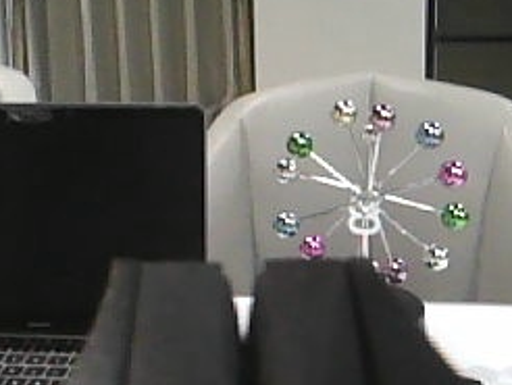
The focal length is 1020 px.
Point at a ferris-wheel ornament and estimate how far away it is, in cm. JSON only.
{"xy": [373, 200], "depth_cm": 86.2}
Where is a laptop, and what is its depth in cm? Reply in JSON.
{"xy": [13, 200], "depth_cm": 91.7}
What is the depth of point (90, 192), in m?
0.905
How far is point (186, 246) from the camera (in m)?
0.895
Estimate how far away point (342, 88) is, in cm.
120.6
